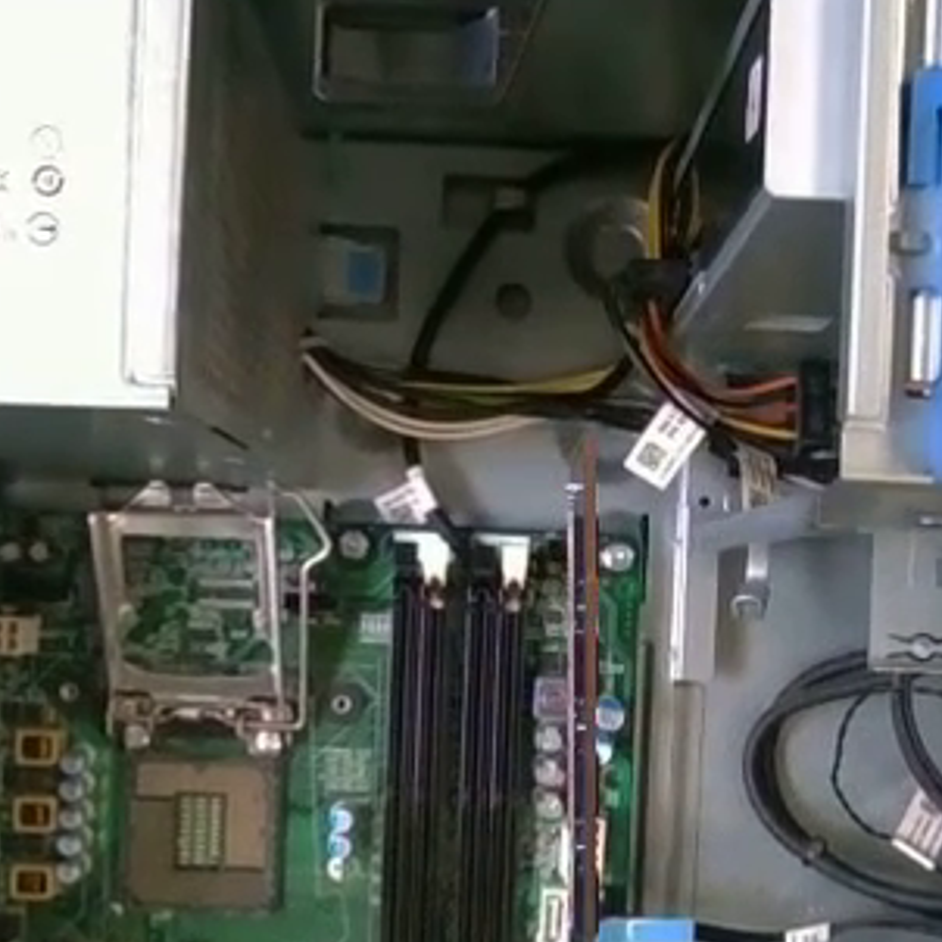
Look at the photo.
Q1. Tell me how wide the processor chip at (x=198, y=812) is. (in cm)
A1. 4.1

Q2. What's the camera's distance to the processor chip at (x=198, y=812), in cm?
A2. 33.6

